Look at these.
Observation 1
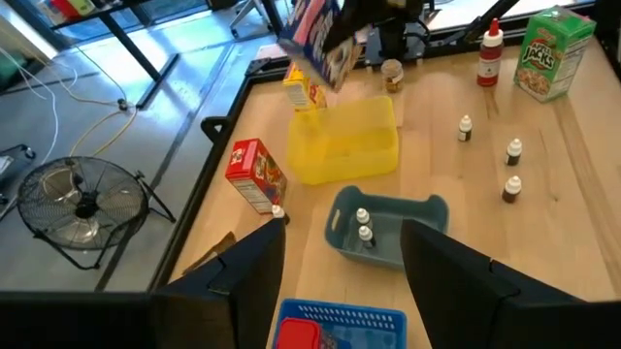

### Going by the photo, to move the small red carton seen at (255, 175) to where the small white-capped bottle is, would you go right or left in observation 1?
right

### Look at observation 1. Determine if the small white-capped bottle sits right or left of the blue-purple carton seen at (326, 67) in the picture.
right

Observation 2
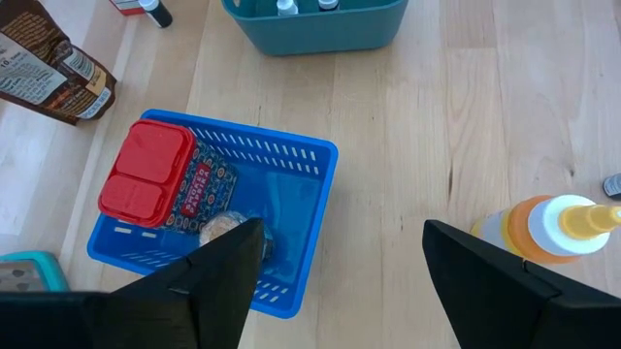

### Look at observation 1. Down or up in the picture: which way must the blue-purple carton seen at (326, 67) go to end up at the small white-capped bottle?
down

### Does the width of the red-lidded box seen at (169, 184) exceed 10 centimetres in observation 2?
no

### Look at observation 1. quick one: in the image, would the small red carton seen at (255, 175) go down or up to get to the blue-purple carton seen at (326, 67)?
up

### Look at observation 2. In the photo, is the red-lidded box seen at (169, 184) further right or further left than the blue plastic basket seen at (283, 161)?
left

